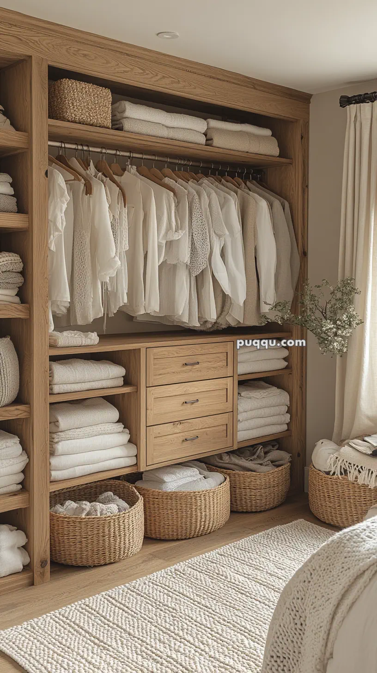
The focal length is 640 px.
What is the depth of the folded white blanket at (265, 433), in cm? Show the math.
Endpoints: (237, 436), (287, 427)
Real size ≈ 32.0 cm
Size in pixels = √((287 − 237)² + (436 − 427)²) = 51 px
Depth = focal length × real size / size in pixels = 640 × 32.0 / 51 = 401.6 cm
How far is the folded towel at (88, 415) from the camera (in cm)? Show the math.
Endpoints: (49, 421), (117, 409)
Real size ≈ 34.9 cm
Size in pixels = √((117 − 49)² + (421 − 409)²) = 69 px
Depth = focal length × real size / size in pixels = 640 × 34.9 / 69 = 323.7 cm
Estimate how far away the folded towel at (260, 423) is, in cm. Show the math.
Endpoints: (237, 426), (289, 418)
Real size ≈ 33.1 cm
Size in pixels = √((289 − 237)² + (426 − 418)²) = 53 px
Depth = focal length × real size / size in pixels = 640 × 33.1 / 53 = 399.7 cm
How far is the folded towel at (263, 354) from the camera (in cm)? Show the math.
Endpoints: (237, 354), (288, 354)
Real size ≈ 31.8 cm
Size in pixels = 288 − 237 = 51 px
Depth = focal length × real size / size in pixels = 640 × 31.8 / 51 = 399.1 cm
